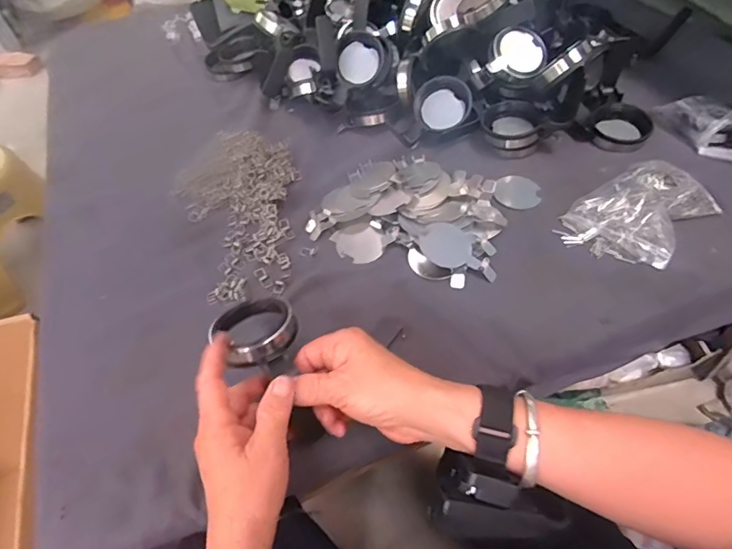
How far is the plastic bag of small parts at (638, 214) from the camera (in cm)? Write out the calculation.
Edge pixels: (593, 255), (683, 169)
Actual size ≈ 13.1 cm
Size in pixels = √((683 - 593)² + (255 - 169)²) = 124 px
Focal length ≈ 480 px
Distance from the camera = focal length × actual size / size in pixels = 480 × 13.1 / 124 = 50.7 cm
